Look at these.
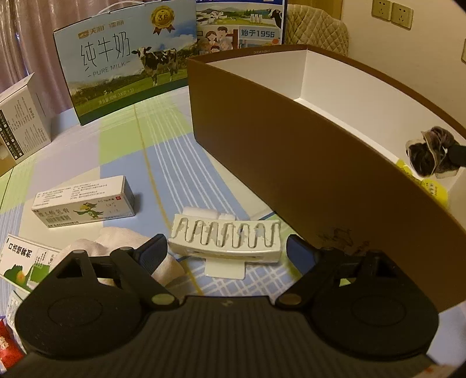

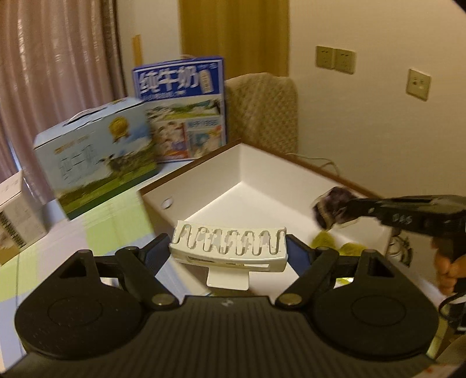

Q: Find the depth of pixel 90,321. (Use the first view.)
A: Around 4.3 cm
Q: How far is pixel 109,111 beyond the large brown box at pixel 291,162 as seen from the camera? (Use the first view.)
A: Around 19.9 cm
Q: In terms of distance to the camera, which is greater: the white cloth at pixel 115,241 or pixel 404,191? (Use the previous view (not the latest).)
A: The white cloth at pixel 115,241
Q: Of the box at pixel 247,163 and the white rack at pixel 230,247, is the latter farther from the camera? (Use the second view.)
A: No
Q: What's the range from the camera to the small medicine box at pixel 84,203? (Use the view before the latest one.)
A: Around 18.2 cm
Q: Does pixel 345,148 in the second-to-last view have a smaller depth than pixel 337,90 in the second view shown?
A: Yes
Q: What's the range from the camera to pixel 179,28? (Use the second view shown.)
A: Around 49.8 cm
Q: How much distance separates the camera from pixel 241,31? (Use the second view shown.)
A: Around 61.0 cm
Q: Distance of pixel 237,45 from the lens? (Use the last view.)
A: Around 63.0 cm
